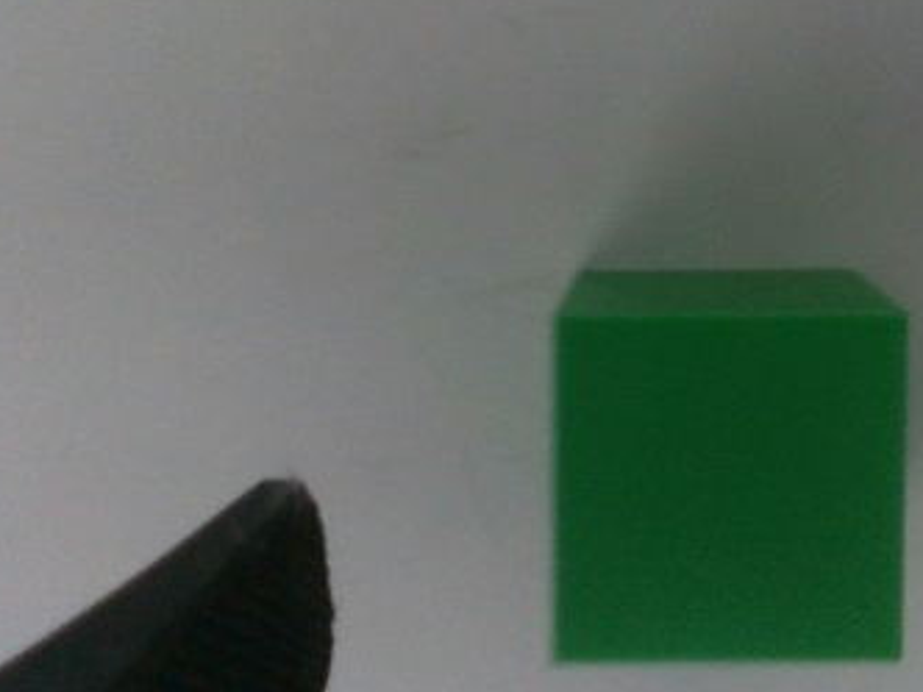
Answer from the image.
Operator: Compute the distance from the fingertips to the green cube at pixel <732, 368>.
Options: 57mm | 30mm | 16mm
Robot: 57mm
